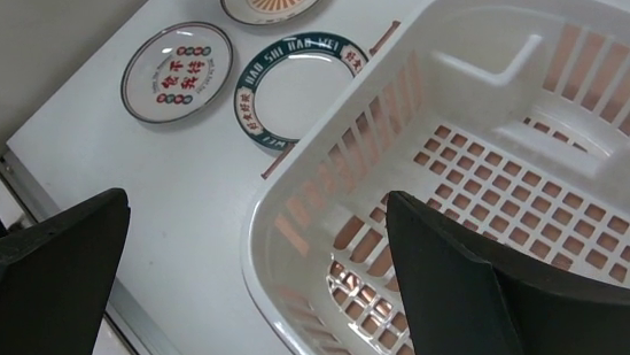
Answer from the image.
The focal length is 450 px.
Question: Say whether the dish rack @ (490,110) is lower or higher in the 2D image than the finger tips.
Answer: Higher

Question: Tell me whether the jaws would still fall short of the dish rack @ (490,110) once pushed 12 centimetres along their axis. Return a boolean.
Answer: True

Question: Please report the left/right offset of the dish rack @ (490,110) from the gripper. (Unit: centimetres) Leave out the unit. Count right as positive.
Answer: 24.0

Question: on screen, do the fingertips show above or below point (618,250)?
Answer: Above

